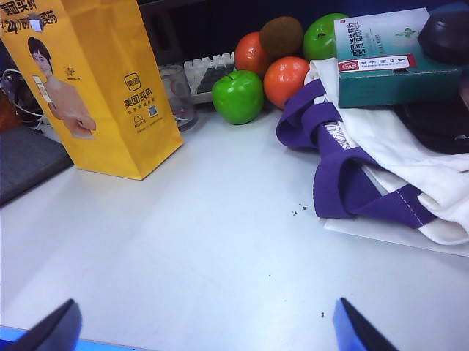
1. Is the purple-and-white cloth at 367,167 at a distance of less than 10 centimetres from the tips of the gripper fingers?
nope
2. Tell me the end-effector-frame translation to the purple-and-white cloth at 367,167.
right: 11.3 centimetres; down: 5.9 centimetres; forward: 18.1 centimetres
